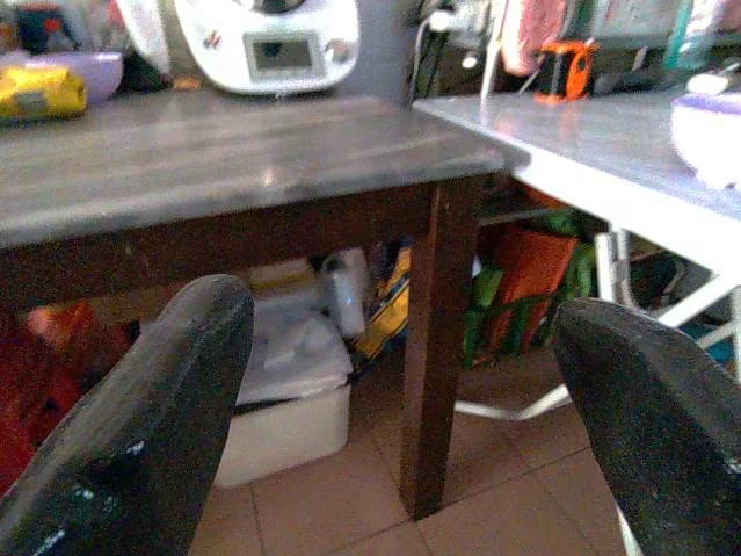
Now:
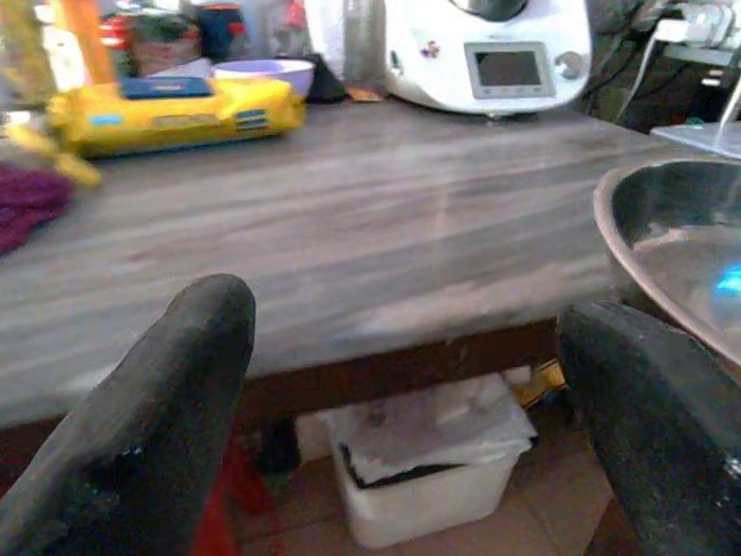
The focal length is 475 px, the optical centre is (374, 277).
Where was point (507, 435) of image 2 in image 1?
[325, 373]
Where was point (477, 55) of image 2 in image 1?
[254, 44]
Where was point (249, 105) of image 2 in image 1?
[27, 87]
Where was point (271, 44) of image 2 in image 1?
[95, 41]
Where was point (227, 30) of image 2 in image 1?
[45, 28]
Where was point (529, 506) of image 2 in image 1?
[374, 442]
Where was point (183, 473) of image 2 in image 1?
on the gripper
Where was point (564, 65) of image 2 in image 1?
[332, 50]
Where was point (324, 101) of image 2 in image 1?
[145, 90]
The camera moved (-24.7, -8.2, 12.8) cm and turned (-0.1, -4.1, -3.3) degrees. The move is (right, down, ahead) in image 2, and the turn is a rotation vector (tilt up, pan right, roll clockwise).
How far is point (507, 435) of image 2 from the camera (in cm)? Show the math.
In image 1: (325, 373)
Lens distortion: small
Corrected for the turn = (325, 373) rotated by (0.1, 4.1, 3.3) degrees = (354, 370)
Shift in x = 354 - 507 = -153 px
Pixels from centre = 354 - 374 = -20 px
Depth = (focal length · move right - pixels from centre · move ahead) / shift = (475 · (-24.7) - (-20) · 12.8) / (-153) = (-11732.5 - (-256)) / (-153) = -11476.5 / (-153) = 75.0 cm
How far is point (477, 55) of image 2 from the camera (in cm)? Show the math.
In image 1: (254, 44)
Lens distortion: small
Corrected for the turn = (254, 44) rotated by (0.1, 4.1, 3.3) degrees = (303, 41)
Shift in x = 303 - 477 = -174 px
Pixels from centre = 303 - 374 = -71 px
Depth = (focal length · move right - pixels from centre · move ahead) / shift = (475 · (-24.7) - (-71) · 12.8) / (-174) = (-11732.5 - (-908.8)) / (-174) = -10823.7 / (-174) = 62.2 cm
